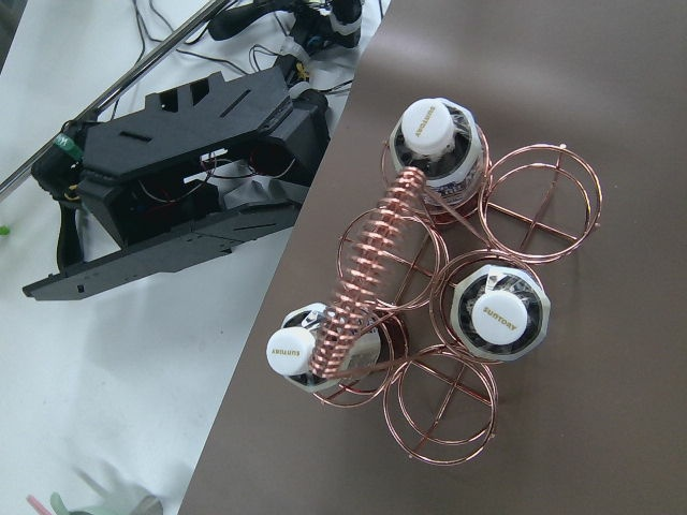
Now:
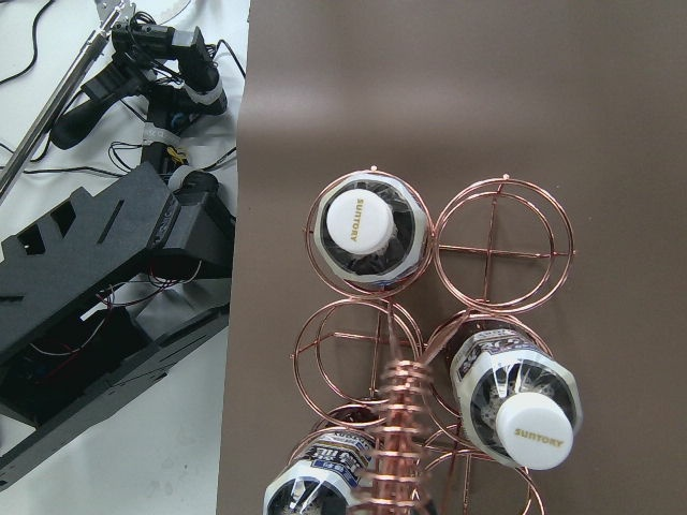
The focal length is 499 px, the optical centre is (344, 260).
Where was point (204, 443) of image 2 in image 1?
[243, 317]
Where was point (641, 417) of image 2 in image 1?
[616, 408]
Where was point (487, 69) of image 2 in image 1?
[592, 67]
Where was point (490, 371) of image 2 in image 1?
[485, 276]
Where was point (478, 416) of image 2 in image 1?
[463, 306]
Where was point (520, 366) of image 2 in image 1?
[510, 278]
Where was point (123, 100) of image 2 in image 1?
[276, 13]
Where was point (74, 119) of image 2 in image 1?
[231, 17]
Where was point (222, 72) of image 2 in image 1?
[365, 12]
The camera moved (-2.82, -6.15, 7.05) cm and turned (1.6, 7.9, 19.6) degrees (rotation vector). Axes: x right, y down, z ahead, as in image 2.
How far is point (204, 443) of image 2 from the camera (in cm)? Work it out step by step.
Match in image 1: (243, 317)
Lens distortion: small
With the camera's turn undone = (243, 317) rotated by (-1.6, -7.9, -19.6) degrees = (198, 377)
Shift in y = 377 − 443 = -66 px
Pixels from centre = 377 − 260 = 117 px
Depth = (focal length × move down − pixels from centre × move ahead) ÷ shift = (499 × (-6.15) − 117 × 7.05) ÷ (-66) = (-3068.85 − 824.85) ÷ (-66) = -3893.7 ÷ (-66) = 59.0 cm
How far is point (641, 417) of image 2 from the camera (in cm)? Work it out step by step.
Match in image 1: (616, 408)
Lens distortion: small
With the camera's turn undone = (616, 408) rotated by (-1.6, -7.9, -19.6) degrees = (568, 330)
Shift in y = 330 − 417 = -87 px
Pixels from centre = 330 − 260 = 70 px
Depth = (focal length × move down − pixels from centre × move ahead) ÷ shift = (499 × (-6.15) − 70 × 7.05) ÷ (-87) = (-3068.85 − 493.5) ÷ (-87) = -3562.35 ÷ (-87) = 40.9 cm
